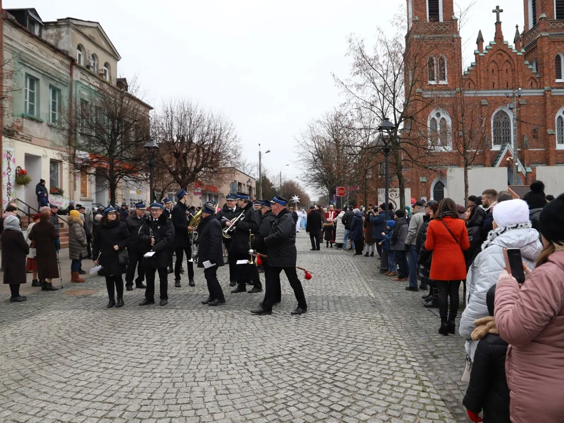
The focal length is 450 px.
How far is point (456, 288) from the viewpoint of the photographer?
6172 millimetres

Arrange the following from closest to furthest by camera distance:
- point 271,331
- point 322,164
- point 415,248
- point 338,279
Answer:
1. point 271,331
2. point 415,248
3. point 338,279
4. point 322,164

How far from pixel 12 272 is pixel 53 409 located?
5985 millimetres

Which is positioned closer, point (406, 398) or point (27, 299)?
point (406, 398)

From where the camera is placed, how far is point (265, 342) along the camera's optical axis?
592 cm

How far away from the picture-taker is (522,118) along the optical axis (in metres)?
47.4

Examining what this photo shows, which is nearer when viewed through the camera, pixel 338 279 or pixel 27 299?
pixel 27 299

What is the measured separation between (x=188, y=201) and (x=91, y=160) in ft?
83.9

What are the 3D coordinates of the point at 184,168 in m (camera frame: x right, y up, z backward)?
(-5.74, 2.52, -26.94)

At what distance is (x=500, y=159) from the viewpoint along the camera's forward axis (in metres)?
45.2

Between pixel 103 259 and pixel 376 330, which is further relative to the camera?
pixel 103 259

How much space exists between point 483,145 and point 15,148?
22.2 meters

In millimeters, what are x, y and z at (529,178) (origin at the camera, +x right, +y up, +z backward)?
(25394, 3410, -45976)

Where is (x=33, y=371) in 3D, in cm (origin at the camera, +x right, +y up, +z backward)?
(-274, -176, -507)

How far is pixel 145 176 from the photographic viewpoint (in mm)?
23405

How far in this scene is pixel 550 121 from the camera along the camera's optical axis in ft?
153

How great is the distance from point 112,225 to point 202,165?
19105mm

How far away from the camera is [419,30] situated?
2123 centimetres

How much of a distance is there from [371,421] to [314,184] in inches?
1626

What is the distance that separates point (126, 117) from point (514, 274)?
2042cm

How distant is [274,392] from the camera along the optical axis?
4312 mm

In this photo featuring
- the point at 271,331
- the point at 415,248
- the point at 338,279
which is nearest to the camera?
the point at 271,331

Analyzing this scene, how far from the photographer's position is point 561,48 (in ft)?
157
